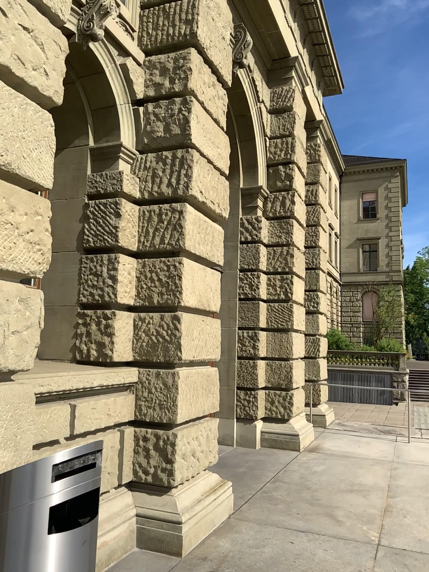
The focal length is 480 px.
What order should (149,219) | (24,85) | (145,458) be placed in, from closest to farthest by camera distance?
(24,85)
(145,458)
(149,219)

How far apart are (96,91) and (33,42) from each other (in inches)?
76.0

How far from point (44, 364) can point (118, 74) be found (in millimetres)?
2700

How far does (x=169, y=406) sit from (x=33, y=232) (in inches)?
88.1

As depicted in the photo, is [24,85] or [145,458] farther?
[145,458]

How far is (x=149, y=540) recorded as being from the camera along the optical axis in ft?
12.8

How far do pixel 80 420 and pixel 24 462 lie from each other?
1262 millimetres

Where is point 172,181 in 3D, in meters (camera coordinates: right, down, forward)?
(-0.39, -0.92, 4.45)

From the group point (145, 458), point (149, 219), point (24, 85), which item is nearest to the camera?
point (24, 85)

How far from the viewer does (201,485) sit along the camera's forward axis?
4324 mm

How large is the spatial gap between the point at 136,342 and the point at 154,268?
68 cm

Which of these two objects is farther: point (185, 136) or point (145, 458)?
point (185, 136)

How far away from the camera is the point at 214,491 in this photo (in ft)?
14.4

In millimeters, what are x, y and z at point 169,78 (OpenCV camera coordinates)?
(-421, -1938, 4594)

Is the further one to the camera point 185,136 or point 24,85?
point 185,136

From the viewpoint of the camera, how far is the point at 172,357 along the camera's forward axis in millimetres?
4262

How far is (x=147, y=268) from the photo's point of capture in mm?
4336

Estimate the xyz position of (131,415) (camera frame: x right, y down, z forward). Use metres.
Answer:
(-0.71, 1.18, 4.17)

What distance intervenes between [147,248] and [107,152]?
101cm

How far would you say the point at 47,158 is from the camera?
2646 millimetres

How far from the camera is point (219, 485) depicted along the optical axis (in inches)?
177

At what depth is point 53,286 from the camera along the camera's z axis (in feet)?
14.4

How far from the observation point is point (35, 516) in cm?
170
